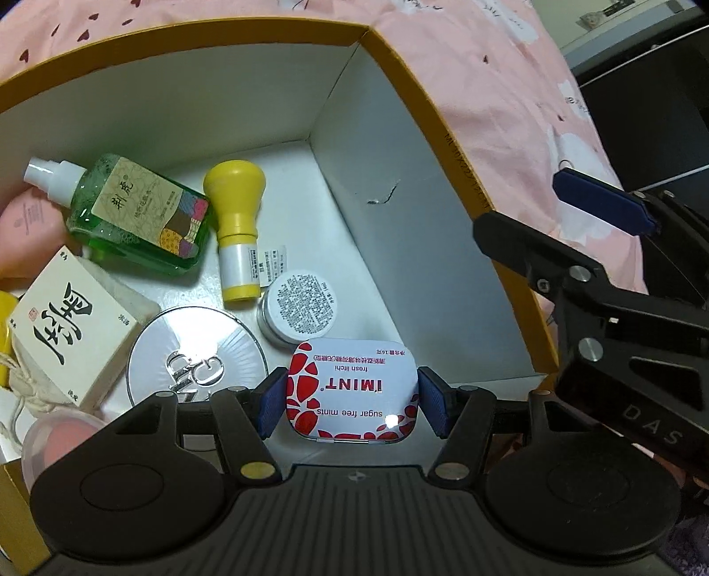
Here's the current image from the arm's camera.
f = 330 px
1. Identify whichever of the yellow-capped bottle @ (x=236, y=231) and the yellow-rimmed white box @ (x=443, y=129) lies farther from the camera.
yellow-capped bottle
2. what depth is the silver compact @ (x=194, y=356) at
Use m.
0.15
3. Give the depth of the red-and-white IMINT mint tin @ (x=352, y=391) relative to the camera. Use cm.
13
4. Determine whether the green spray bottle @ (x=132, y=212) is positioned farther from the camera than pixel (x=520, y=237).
Yep.
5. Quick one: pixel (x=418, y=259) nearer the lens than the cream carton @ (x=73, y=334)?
Nope.
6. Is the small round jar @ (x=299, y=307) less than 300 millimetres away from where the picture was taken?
Yep.
